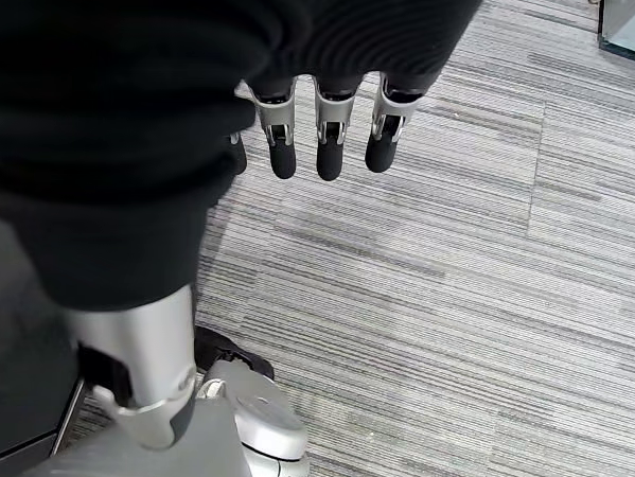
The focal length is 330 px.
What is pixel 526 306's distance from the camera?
1.881ft

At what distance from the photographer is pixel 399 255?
1.949 feet

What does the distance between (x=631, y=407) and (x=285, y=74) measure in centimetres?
74.6

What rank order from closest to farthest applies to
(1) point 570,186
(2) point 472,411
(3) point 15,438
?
1. (3) point 15,438
2. (2) point 472,411
3. (1) point 570,186

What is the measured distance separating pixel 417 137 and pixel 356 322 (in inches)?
14.74

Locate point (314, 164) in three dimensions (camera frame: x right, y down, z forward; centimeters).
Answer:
(-0.7, -14.1, 63.9)

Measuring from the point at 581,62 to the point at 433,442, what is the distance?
788 mm

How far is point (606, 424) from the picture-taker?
1.720 ft

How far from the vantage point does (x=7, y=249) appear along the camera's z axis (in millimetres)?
199

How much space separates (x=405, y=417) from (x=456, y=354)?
0.429 ft

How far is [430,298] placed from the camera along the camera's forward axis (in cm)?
57.5

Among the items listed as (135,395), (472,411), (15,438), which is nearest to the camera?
(135,395)

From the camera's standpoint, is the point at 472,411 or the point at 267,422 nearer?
the point at 267,422

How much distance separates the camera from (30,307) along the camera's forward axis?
227 millimetres

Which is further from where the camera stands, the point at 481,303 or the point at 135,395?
the point at 481,303

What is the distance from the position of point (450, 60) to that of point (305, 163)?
37.2 centimetres

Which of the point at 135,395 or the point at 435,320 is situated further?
the point at 435,320

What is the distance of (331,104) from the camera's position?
16.2cm

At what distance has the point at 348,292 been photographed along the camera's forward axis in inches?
22.61

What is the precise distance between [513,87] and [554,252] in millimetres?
339

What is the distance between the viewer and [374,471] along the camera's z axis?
1.642 feet

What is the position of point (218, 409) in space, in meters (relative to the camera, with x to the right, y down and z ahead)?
(-0.064, 0.110, 0.209)

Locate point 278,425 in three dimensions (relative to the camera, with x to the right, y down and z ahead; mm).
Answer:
(-33, 158, 275)
